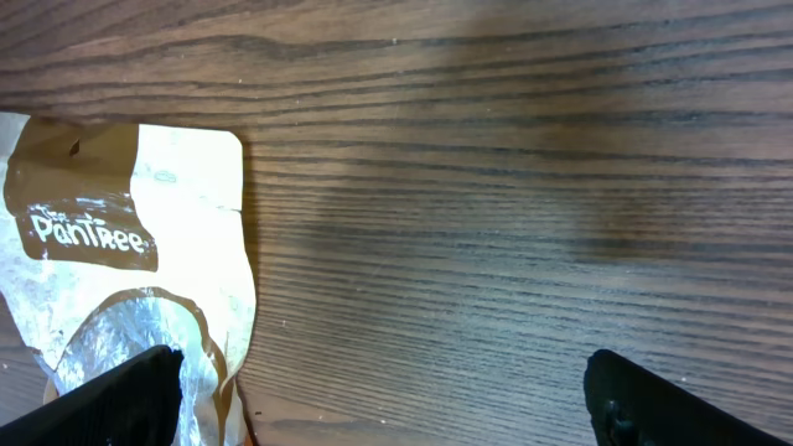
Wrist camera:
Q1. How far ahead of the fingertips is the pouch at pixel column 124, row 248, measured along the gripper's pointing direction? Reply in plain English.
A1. The remaining forward travel before the fingers are even with the pouch at pixel column 124, row 248 is 0.077 meters.

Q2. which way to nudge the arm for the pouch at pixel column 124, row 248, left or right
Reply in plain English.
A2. With respect to the fingers, the pouch at pixel column 124, row 248 is located on the left.

